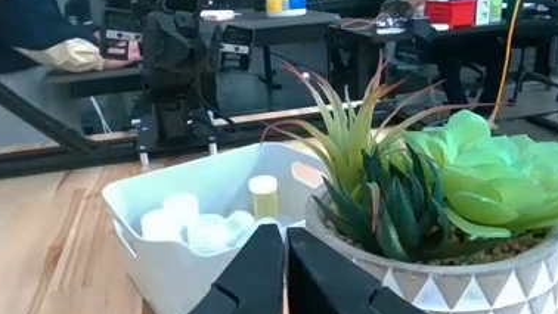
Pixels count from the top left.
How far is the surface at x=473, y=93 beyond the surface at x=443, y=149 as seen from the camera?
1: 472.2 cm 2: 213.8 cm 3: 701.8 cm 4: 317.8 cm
4
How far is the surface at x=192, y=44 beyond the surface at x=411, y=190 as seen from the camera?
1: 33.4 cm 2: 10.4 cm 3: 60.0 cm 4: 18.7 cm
1
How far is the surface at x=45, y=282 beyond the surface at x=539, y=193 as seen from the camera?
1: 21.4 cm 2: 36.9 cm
1
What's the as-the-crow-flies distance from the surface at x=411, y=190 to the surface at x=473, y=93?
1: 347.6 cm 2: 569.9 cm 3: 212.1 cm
1
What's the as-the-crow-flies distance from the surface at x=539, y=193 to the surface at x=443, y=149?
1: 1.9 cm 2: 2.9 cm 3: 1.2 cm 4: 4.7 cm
4
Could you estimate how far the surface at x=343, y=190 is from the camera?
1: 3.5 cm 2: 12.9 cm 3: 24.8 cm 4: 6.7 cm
3
